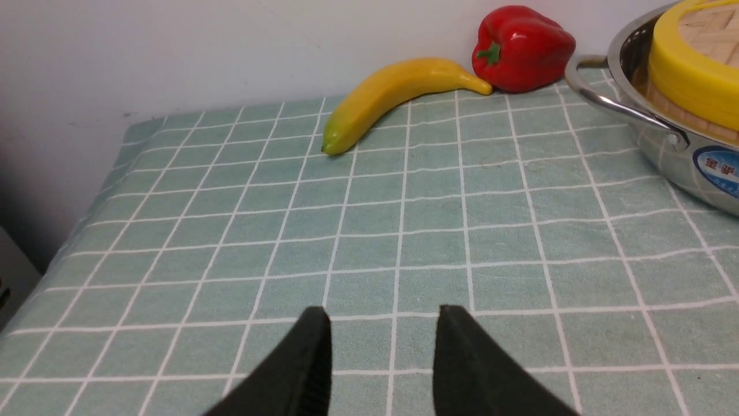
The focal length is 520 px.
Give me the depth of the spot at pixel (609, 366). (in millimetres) It's 264 millimetres away.
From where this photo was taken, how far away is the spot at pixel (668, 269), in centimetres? The spot at pixel (668, 269) sits about 30.4 centimetres away.
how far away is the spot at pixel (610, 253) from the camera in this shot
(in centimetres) The camera is 32.1 centimetres from the spot at pixel (610, 253).
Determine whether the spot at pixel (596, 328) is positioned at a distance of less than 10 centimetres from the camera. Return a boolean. false
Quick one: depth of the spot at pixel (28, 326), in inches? Its depth is about 14.1 inches.
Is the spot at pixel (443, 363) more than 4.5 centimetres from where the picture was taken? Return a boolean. true
